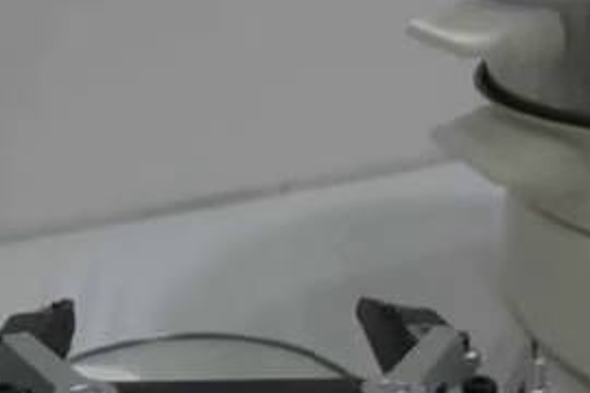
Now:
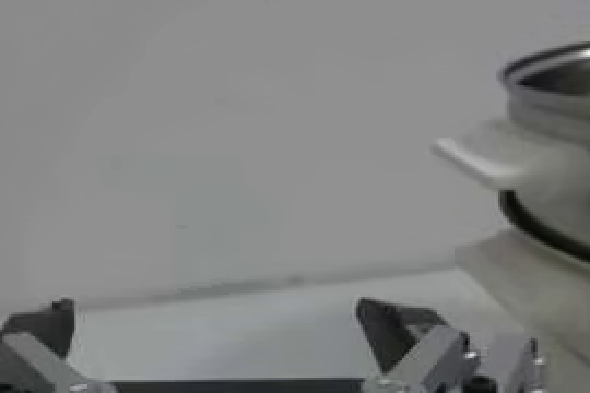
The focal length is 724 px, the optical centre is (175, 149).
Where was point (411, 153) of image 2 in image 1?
[388, 57]
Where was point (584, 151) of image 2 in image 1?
[553, 14]
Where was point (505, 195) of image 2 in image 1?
[480, 71]
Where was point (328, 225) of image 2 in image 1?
[310, 134]
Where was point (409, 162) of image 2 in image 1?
[387, 66]
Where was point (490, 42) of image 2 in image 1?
out of view
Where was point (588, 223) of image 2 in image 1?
[560, 86]
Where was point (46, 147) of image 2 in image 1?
[25, 72]
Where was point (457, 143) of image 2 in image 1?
[431, 21]
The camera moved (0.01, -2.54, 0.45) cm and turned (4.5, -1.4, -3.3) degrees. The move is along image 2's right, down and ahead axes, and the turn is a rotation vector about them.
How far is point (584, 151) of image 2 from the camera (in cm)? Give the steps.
Match in image 1: (553, 14)
Lens distortion: small
With the camera's turn undone = (553, 14) rotated by (-4.5, 1.4, 3.3) degrees = (577, 93)
Disparity in y = 93 - 151 = -58 px
Pixels from centre = 93 - 149 = -56 px
Depth = (focal length · move down - pixels from centre · move ahead) / disparity = (724 · (-2.54) - (-56) · 0.45) / (-58) = (-1838.96 - (-25.2)) / (-58) = -1813.76 / (-58) = 31.3 cm
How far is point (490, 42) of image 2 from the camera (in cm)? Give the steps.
Match in image 1: out of view, so can't triangulate
Depth ≈ 64.3 cm
